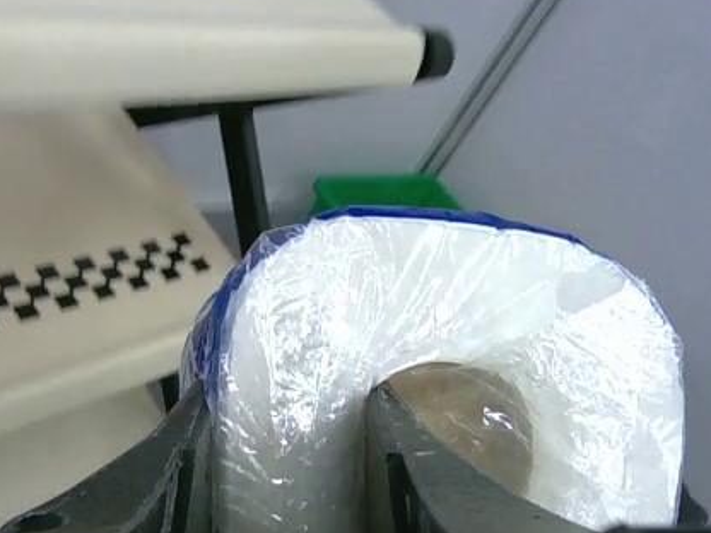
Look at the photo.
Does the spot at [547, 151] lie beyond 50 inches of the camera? Nope.
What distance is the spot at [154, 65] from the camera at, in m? I'd say 0.229 metres.
